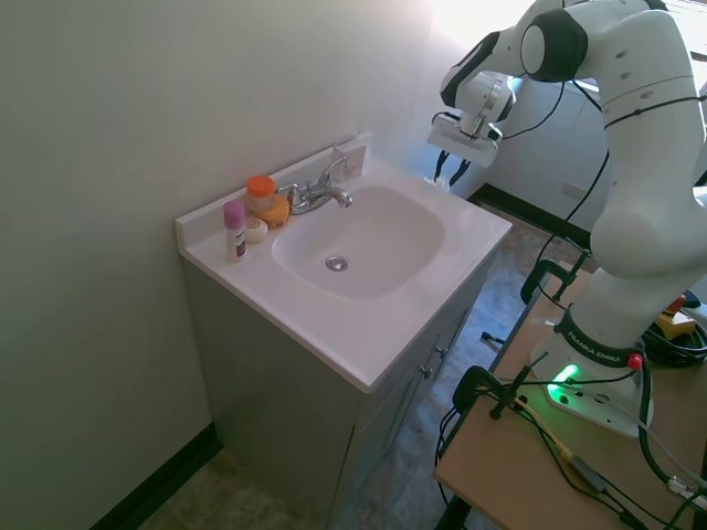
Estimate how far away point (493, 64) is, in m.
0.88
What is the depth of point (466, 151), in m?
1.20
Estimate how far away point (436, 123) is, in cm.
117.6
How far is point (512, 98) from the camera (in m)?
1.02
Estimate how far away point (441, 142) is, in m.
1.20
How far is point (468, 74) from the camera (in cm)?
94.5
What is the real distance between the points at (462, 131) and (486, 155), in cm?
9.8
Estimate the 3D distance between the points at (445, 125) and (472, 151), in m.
0.11
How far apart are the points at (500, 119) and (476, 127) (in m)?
0.10
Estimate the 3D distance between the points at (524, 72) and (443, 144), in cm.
36.2
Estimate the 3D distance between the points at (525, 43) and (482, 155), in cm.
41.6
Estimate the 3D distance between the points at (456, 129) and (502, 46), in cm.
33.4
